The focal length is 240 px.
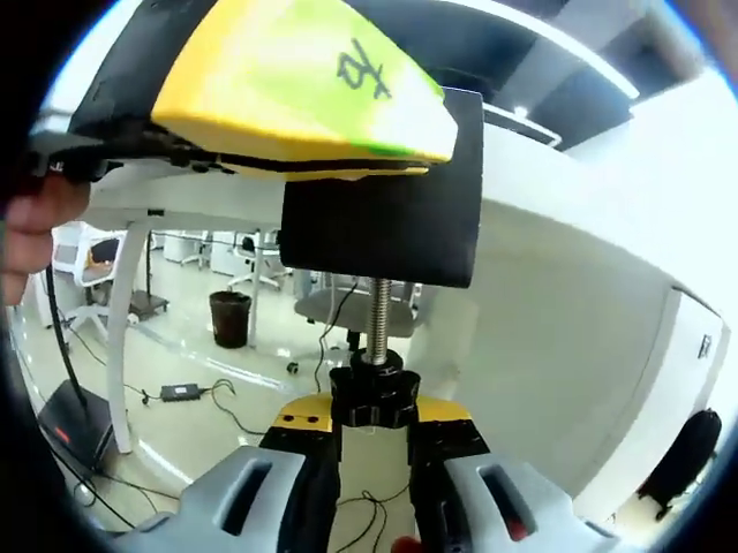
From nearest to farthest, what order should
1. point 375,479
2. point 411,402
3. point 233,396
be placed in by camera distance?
point 411,402, point 375,479, point 233,396

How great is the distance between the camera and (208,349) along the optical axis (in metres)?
1.087

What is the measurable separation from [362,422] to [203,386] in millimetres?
1125

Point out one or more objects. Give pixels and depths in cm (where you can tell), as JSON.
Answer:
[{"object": "dark waste bin", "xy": [232, 318], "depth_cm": 118.2}, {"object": "threaded screw", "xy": [379, 318]}, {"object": "white desk leg", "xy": [118, 334]}, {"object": "black retaining knob", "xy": [374, 392], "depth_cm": 8.5}]

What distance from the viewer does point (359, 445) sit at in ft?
2.399

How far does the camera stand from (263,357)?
3.927 feet

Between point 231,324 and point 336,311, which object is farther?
point 231,324

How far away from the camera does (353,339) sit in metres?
1.117

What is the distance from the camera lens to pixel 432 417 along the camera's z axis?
0.259 feet

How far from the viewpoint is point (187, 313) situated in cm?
140.7

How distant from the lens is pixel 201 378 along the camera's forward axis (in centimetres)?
83.3

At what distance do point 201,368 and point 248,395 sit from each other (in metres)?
0.327

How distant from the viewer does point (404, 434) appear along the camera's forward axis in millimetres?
822

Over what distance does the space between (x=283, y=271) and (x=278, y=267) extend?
0.256 feet

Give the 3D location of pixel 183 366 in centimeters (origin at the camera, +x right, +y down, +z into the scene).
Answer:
(-96.0, 44.2, 85.0)

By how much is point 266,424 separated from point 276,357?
0.548 m

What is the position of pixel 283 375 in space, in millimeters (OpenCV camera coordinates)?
(-483, 492, 1088)

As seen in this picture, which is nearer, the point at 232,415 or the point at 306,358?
the point at 232,415
